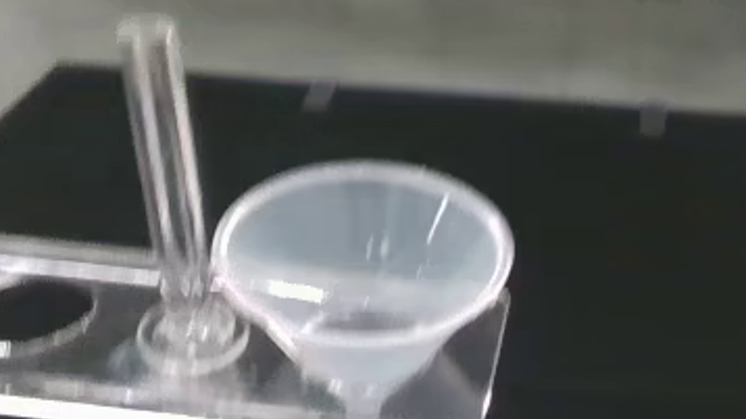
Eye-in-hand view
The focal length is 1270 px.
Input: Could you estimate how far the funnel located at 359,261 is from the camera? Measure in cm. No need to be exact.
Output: 41
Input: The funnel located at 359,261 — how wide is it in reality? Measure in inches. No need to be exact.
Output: 3
